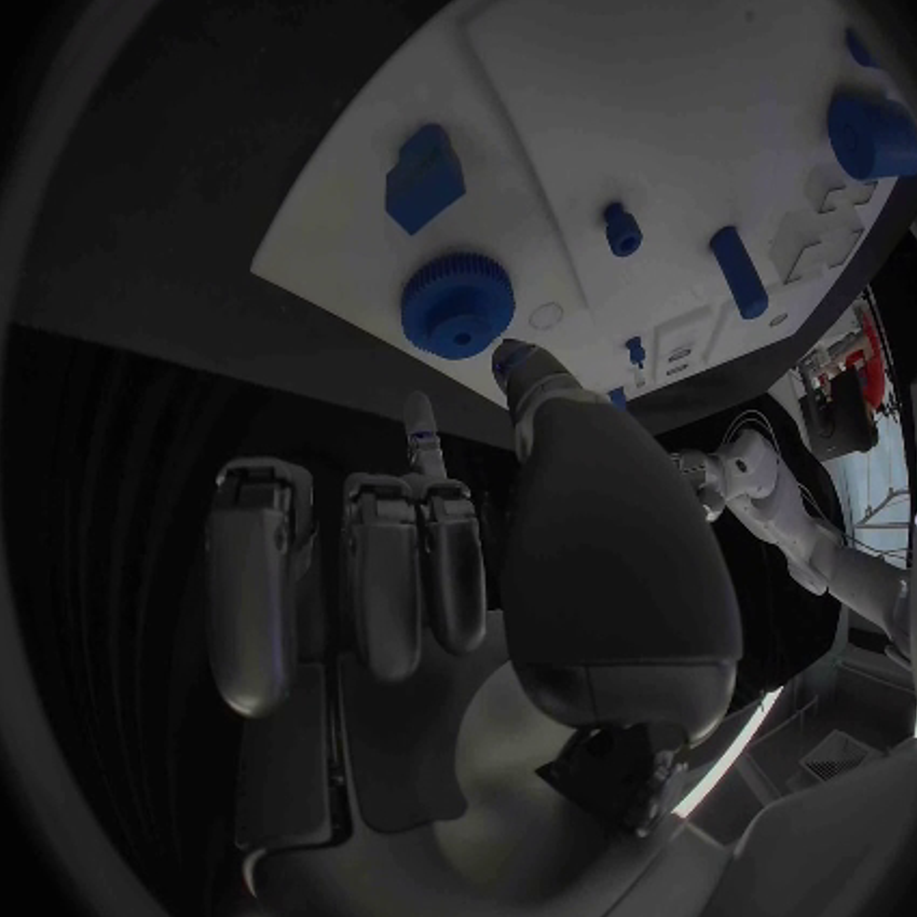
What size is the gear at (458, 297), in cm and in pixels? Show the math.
Actual size ≈ 4.9 cm
Edges: (458, 253), (458, 359)
Size in pixels = 359 − 253 = 106 px
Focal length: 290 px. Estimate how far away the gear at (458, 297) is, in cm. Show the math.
Distance = focal length × actual size / size in pixels = 290 × 4.9 / 106 = 13.4 cm
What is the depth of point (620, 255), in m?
0.098
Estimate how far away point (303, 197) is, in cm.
7.9
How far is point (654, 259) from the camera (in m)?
0.124
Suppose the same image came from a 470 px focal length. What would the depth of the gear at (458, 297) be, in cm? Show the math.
Distance = focal length × actual size / size in pixels = 470 × 4.9 / 106 = 21.7 cm
